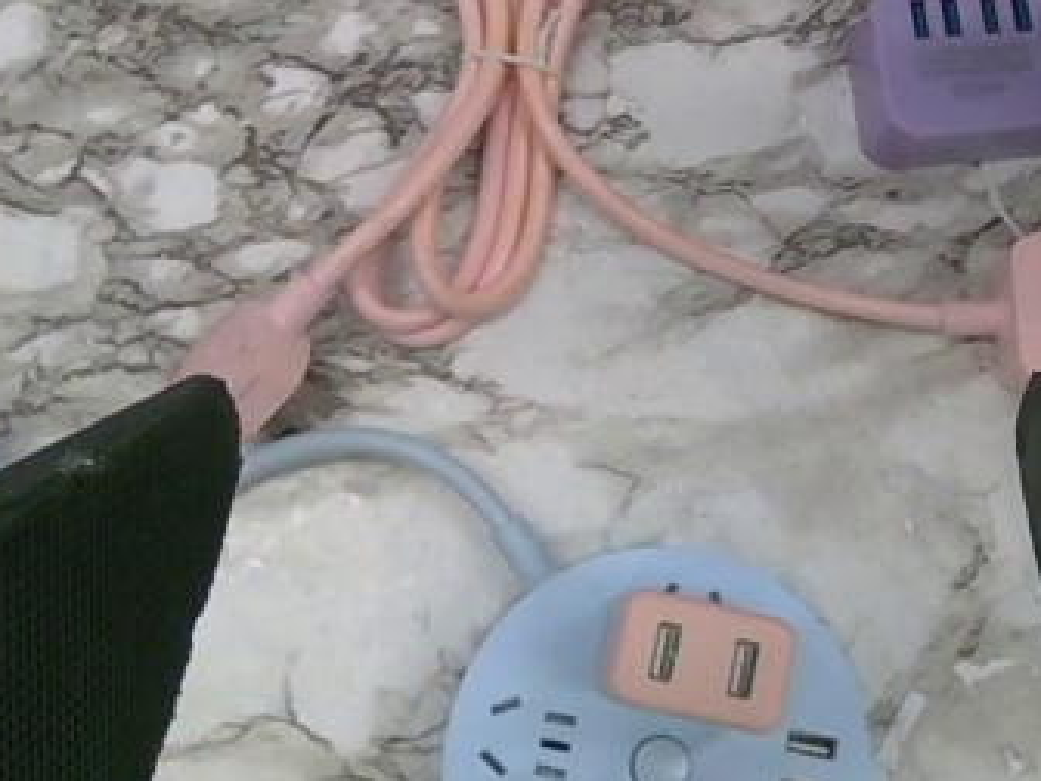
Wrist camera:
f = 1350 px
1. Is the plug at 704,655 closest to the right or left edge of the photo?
right
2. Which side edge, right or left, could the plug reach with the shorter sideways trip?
right
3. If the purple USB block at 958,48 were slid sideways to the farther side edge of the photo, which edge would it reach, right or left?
left
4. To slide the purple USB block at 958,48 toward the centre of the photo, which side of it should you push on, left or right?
right
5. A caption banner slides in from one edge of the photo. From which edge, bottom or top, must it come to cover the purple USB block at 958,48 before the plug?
top
